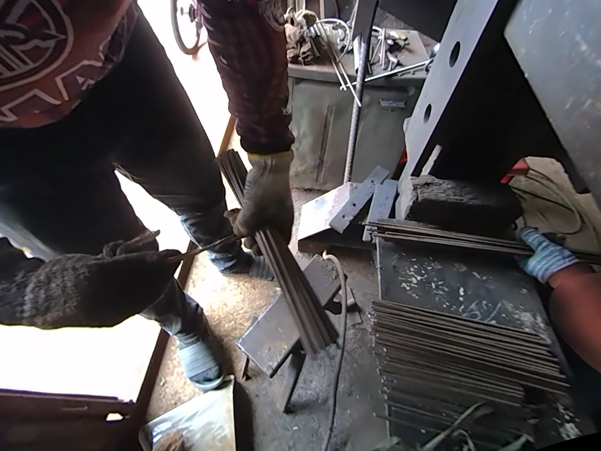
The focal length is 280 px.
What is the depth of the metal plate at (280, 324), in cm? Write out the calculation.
Endpoints: (334, 264), (252, 361)
Real size ≈ 29.6 cm
Apparent size = √((334 - 252)² + (361 - 264)²) = 127 px
Distance from the camera = focal length · real size / apparent size = 280 · 29.6 / 127 = 65.3 cm
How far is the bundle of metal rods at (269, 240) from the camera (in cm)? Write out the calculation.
Endpoints: (225, 151), (324, 349)
Real size ≈ 31.5 cm
Apparent size = √((324 - 225)² + (349 - 151)²) = 221 px
Distance from the camera = focal length · real size / apparent size = 280 · 31.5 / 221 = 39.9 cm
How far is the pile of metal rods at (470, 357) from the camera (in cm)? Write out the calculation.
Endpoints: (374, 351), (567, 393)
Real size ≈ 34.1 cm
Apparent size = √((567 - 374)² + (393 - 351)²) = 198 px
Distance from the camera = focal length · real size / apparent size = 280 · 34.1 / 198 = 48.2 cm
